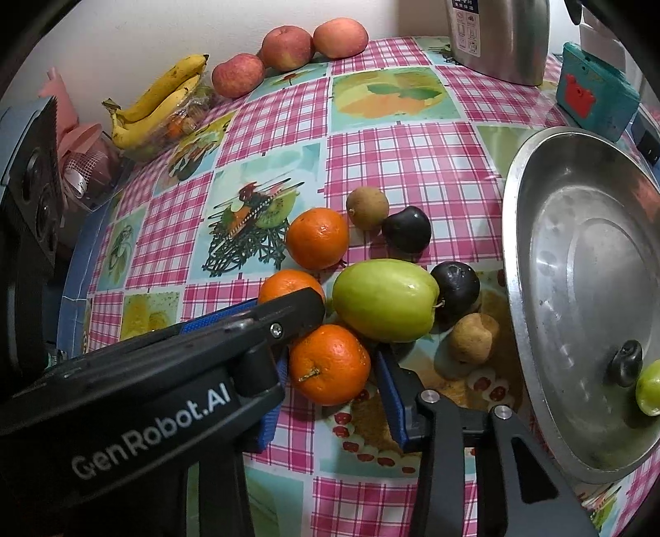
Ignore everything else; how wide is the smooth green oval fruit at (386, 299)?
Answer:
Roughly 0.047 metres.
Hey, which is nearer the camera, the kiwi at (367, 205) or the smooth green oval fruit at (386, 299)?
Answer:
The smooth green oval fruit is the nearer one.
